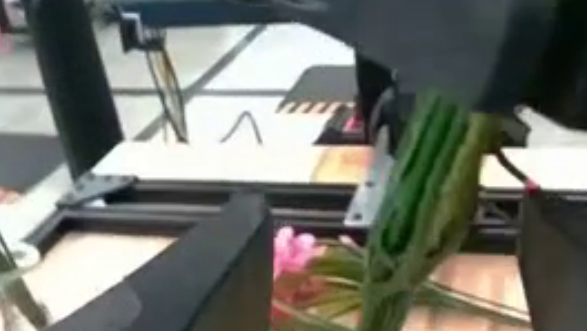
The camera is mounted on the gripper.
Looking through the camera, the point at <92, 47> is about 1.572 m away.
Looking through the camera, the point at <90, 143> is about 1.643 m away.
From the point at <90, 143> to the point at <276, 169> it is 0.986 m.
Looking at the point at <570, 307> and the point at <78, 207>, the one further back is the point at <78, 207>.
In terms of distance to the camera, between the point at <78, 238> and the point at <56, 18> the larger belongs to the point at <56, 18>.
